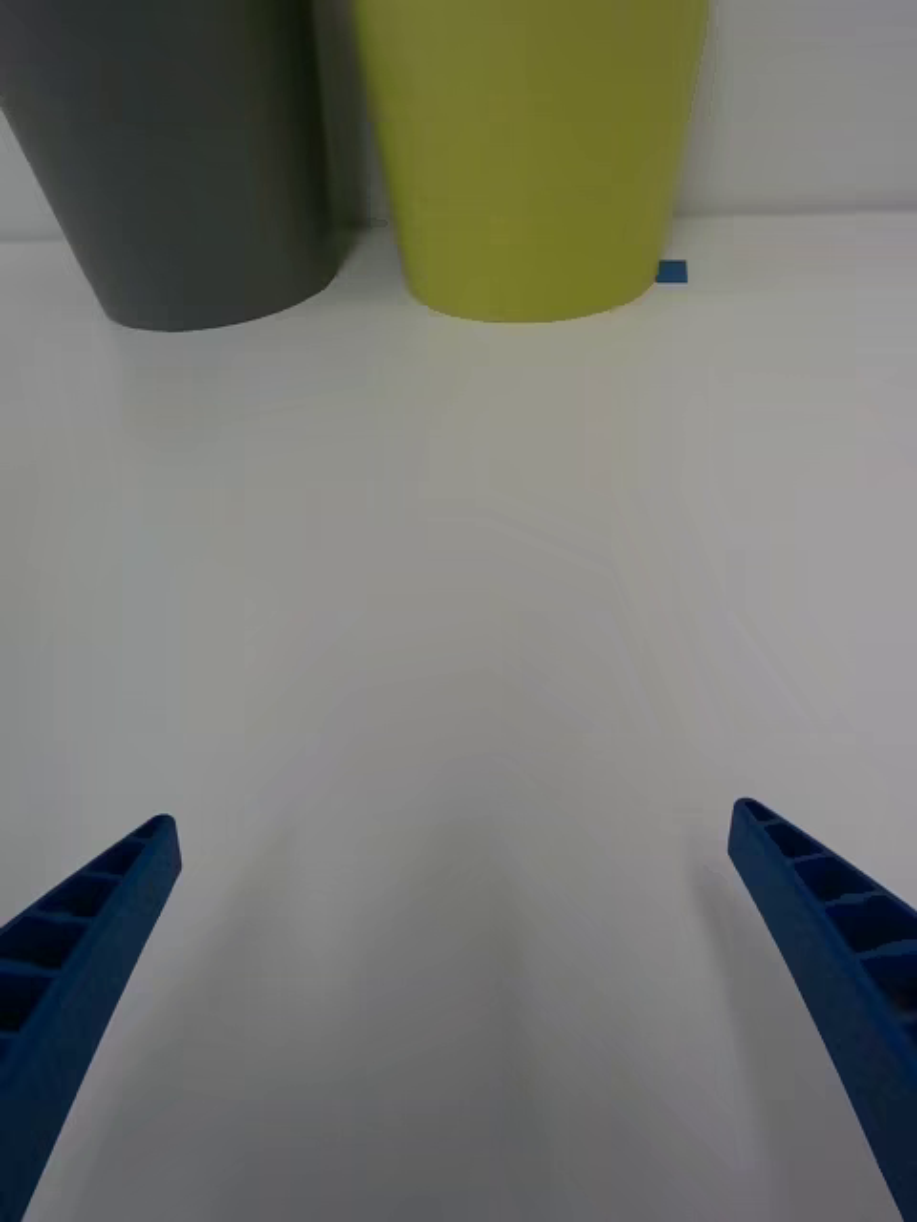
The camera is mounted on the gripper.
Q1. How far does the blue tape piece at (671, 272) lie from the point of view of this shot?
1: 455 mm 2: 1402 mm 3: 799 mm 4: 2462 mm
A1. 1

